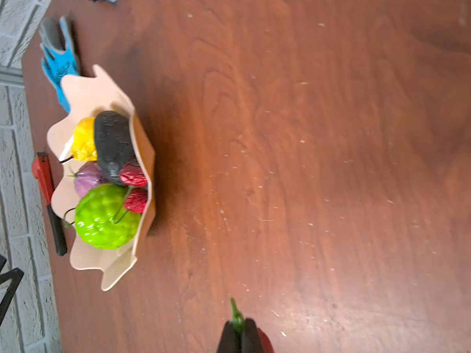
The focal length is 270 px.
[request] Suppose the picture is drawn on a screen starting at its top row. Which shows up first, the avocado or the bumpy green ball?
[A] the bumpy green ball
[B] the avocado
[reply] [B]
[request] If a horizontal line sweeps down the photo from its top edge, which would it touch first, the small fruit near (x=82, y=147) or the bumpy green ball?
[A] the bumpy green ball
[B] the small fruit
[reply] [B]
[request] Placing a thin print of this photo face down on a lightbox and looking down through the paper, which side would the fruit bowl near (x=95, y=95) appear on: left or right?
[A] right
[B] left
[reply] [A]
